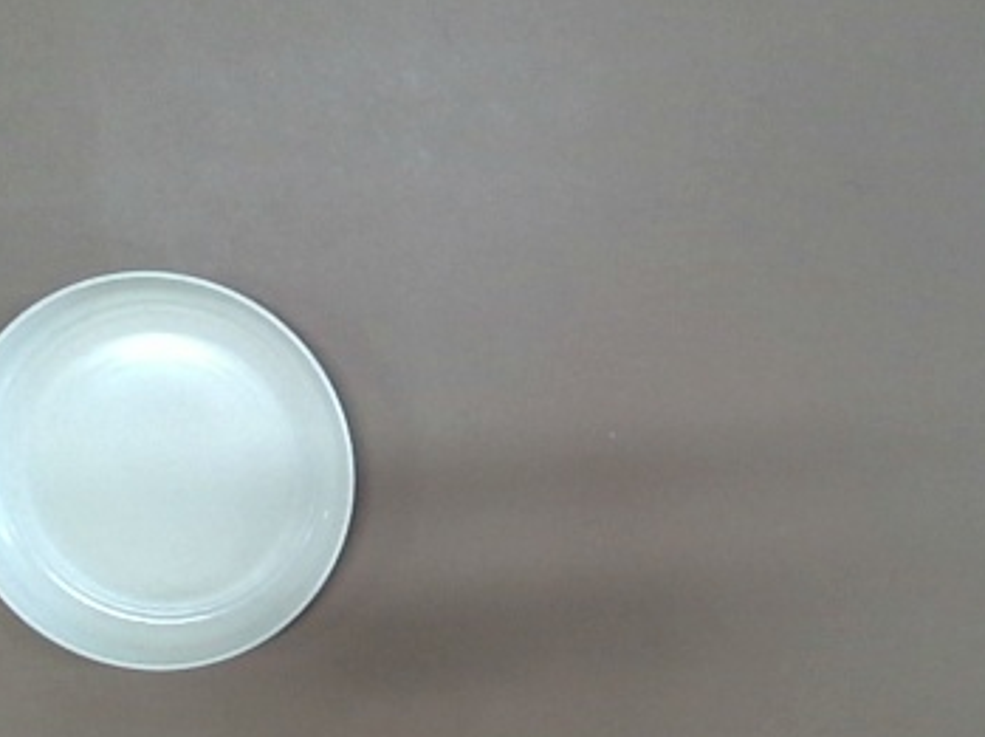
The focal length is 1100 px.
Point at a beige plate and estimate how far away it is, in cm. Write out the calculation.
Location: (153, 470)
Edge pixels: (153, 272), (153, 670)
Apparent span = 670 - 272 = 398 px
Physical span ≈ 20.0 cm
Distance = focal length · physical span / apparent span = 1100 · 20.0 / 398 = 55.3 cm
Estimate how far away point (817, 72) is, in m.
0.523
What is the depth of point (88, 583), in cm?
56.2
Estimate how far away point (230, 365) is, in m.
0.546
